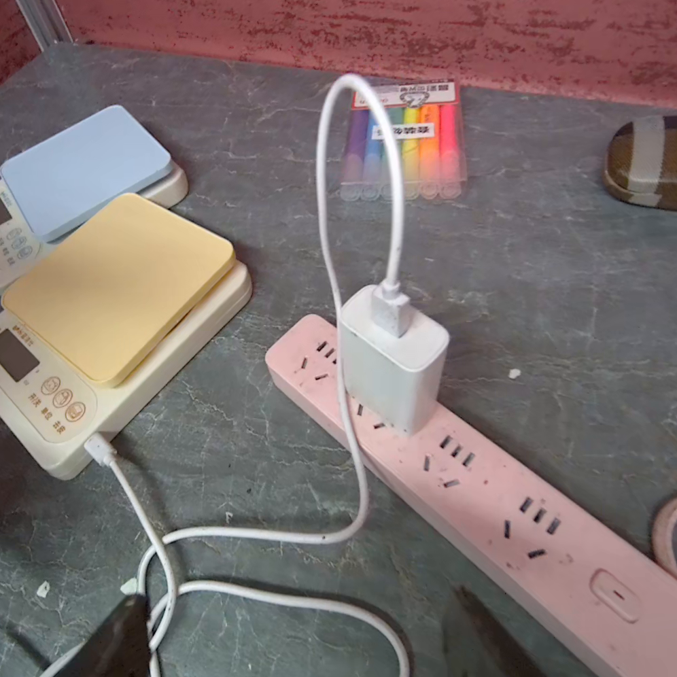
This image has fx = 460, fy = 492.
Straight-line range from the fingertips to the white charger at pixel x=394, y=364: 11.3 cm.
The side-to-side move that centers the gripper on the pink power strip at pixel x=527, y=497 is 10.6 cm right.
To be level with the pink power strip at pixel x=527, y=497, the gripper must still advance 9.7 cm.
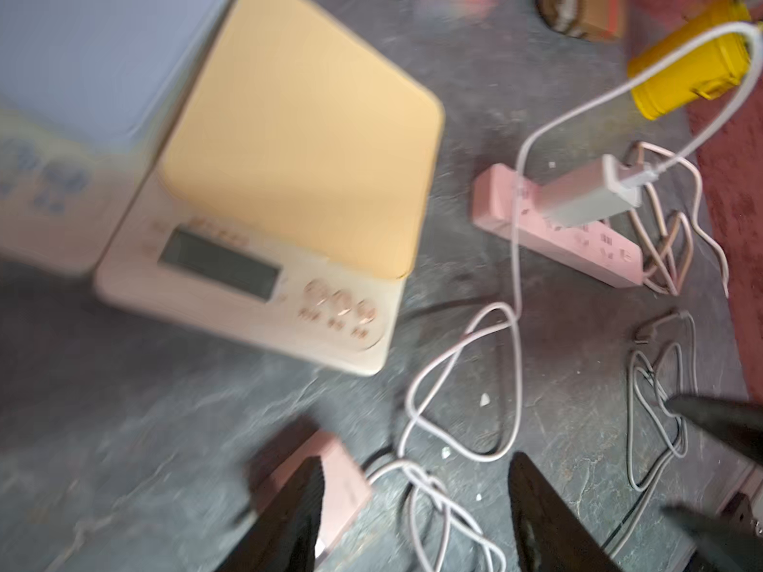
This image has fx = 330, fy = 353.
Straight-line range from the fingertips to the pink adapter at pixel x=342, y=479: 8.5 cm.
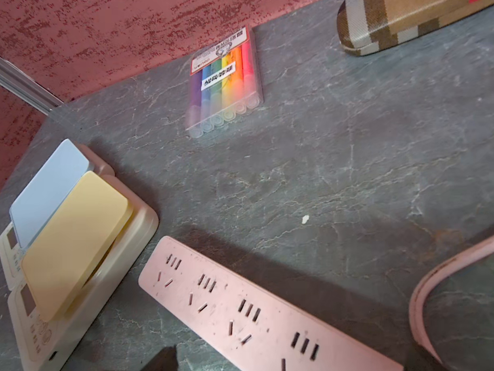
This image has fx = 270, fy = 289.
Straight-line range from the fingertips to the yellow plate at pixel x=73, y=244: 28.9 cm.
